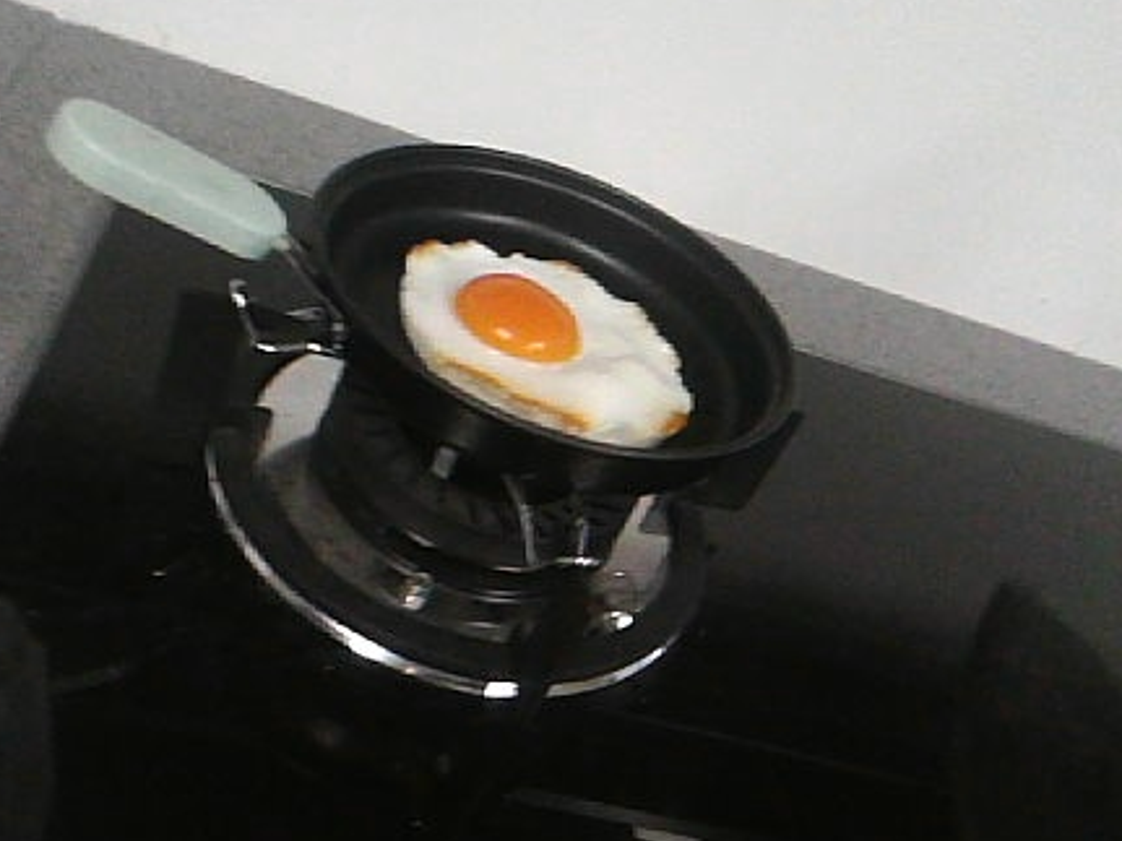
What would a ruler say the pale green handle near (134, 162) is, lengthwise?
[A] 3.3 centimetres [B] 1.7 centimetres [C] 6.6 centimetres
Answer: [C] 6.6 centimetres
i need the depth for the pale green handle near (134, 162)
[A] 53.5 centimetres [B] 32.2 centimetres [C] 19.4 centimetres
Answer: [B] 32.2 centimetres
